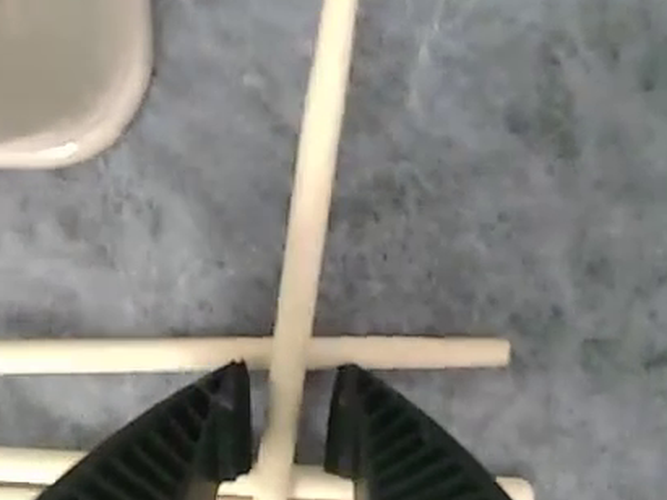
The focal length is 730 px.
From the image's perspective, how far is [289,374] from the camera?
0.385ft

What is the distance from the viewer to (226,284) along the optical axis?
122 mm

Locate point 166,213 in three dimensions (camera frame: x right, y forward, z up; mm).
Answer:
(-28, 121, 6)

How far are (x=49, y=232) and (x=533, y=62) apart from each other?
0.083 meters

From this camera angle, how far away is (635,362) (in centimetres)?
12.1

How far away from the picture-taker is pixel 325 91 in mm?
112

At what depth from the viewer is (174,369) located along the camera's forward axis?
0.400 feet

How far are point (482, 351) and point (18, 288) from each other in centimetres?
7.9

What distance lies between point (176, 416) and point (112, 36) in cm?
5.9

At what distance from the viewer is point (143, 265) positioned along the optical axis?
122 mm

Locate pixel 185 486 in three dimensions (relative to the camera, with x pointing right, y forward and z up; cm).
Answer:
(-2.0, 9.8, -3.2)

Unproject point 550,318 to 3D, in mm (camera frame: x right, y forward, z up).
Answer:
(35, 121, -11)

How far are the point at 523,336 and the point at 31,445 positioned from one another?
0.087 m

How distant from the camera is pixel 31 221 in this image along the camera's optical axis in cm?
12.2

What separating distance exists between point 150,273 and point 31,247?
0.068ft

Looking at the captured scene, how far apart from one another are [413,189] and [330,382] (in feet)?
0.118

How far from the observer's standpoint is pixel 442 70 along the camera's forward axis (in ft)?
0.382

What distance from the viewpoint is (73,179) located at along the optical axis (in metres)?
0.120
